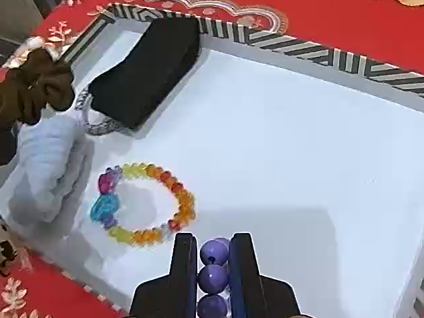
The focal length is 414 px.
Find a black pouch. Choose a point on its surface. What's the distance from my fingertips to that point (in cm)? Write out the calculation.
Where the fingertips would meet: at (207, 255), depth ~ 12.9 cm
Black pouch: at (150, 75), depth ~ 32.3 cm
Forward = object depth - fingertip depth = 32.3 - 12.9 = 19.4 cm
Right of the fingertips ~ -4.4 cm
Down from the fingertips ~ -8.9 cm
Straight-line distance = sqrt(forward**2 + right**2 + down**2) = sqrt(19.4**2 + (-4.4)**2 + (-8.9)**2) = 21.8 cm
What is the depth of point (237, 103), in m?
0.324
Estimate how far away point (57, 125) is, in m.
0.295
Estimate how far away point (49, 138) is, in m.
0.290
